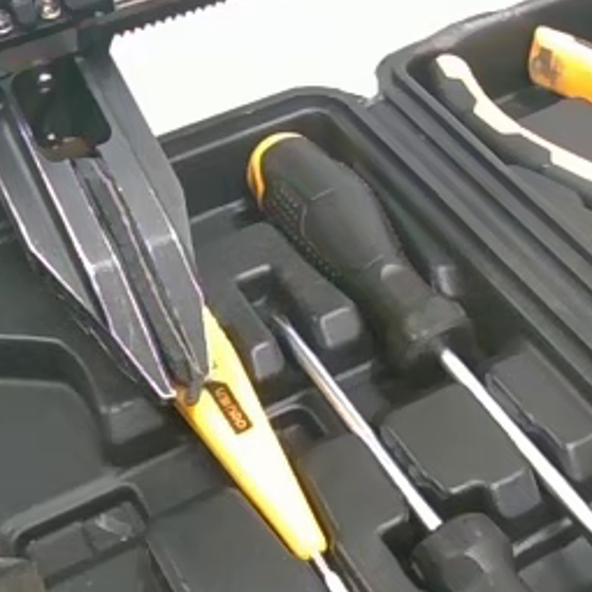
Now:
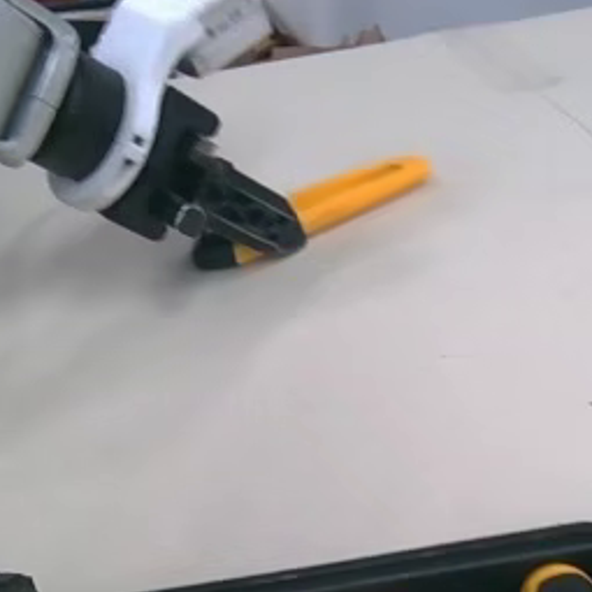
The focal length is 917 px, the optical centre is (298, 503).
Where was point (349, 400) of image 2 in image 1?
hidden
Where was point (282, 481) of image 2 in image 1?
out of view
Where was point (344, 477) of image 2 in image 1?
hidden
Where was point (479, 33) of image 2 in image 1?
out of view
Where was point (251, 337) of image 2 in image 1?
out of view
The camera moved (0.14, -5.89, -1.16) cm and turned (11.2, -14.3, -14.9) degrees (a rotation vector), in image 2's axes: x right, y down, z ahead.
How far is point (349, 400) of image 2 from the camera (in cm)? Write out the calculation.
Same point in image 1: hidden, so can't triangulate
Estimated depth ≈ 36.0 cm
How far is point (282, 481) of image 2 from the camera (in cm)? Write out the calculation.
Same point in image 1: out of view, so can't triangulate
Estimated depth ≈ 33.3 cm
